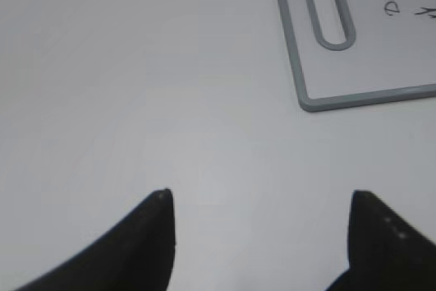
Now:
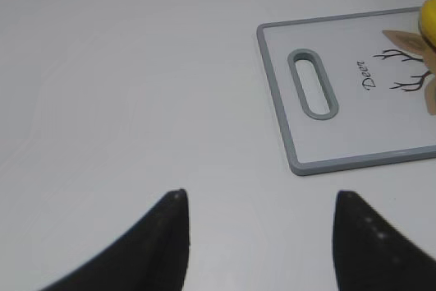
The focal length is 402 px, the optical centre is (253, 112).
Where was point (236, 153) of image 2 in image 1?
[242, 86]
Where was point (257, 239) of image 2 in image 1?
[263, 178]
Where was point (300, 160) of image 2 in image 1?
[310, 96]
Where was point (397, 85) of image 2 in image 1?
[424, 10]
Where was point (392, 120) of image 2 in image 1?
[414, 51]
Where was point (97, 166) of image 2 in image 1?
[94, 97]
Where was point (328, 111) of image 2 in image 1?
[344, 40]
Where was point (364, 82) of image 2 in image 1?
[387, 6]
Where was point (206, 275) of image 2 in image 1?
[210, 213]
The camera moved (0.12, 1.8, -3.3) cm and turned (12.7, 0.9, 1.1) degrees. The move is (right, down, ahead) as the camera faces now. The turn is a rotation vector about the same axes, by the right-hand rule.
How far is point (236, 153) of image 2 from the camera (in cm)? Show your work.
Same point in image 1: (242, 86)
Lens distortion: small
With the camera's turn undone = (242, 86) rotated by (-12.7, -0.9, -1.1) degrees = (236, 176)
Parallax in y = 176 - 153 = 23 px
Pixels from centre = 176 - 112 = 64 px
Depth = (focal length * move down - pixels from centre * move ahead) / parallax = (402 * 1.8 - 64 * (-3.3)) / 23 = (723.6 - (-211.2)) / 23 = 934.8 / 23 = 40.6 cm
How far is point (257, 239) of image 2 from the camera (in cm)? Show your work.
Same point in image 1: (263, 178)
Lens distortion: small
With the camera's turn undone = (263, 178) rotated by (-12.7, -0.9, -1.1) degrees = (259, 274)
Parallax in y = 274 - 239 = 35 px
Pixels from centre = 274 - 112 = 162 px
Depth = (focal length * move down - pixels from centre * move ahead) / parallax = (402 * 1.8 - 162 * (-3.3)) / 35 = (723.6 - (-534.6)) / 35 = 1258.2 / 35 = 35.9 cm
